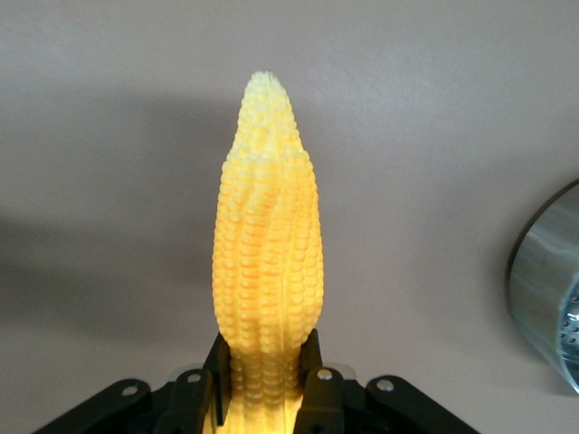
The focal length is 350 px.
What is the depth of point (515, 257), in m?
0.36
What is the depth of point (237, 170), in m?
0.13
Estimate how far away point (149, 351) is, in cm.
40.9
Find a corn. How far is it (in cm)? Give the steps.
Location: (268, 267)
Edge pixels: (213, 253), (321, 253)
Size in the image = 321 - 213 = 108 px
Real size ≈ 4.2 cm
Depth = focal length · real size / size in the image = 350 · 4.2 / 108 = 13.6 cm
